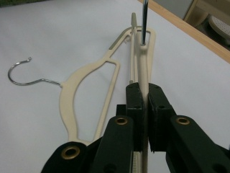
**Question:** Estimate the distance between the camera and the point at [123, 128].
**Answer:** 6.6 centimeters

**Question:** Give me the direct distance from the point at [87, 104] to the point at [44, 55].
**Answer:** 11.7 centimeters

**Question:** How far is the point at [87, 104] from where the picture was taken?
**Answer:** 22.2 centimeters

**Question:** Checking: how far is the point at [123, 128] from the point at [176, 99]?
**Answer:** 20.6 centimeters

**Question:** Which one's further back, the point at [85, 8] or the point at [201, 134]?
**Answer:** the point at [85, 8]

